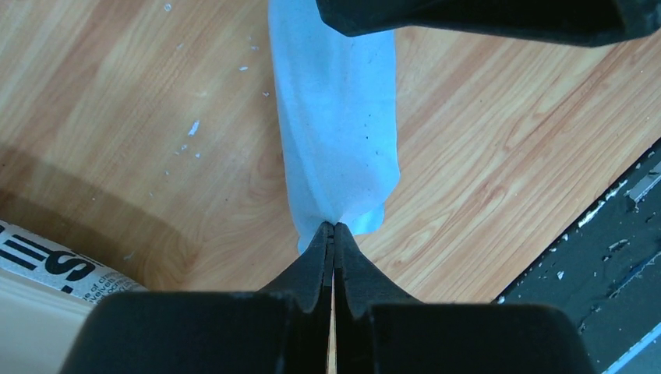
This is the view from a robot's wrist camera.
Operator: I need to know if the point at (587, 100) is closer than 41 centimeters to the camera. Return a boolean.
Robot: true
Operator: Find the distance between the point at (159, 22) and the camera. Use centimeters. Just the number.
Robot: 15.0
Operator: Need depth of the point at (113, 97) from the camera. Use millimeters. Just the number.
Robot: 156
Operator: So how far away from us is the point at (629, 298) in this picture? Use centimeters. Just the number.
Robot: 23.5
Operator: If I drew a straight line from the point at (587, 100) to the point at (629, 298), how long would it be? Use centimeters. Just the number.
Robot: 14.8
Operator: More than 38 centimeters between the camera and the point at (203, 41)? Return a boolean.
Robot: false
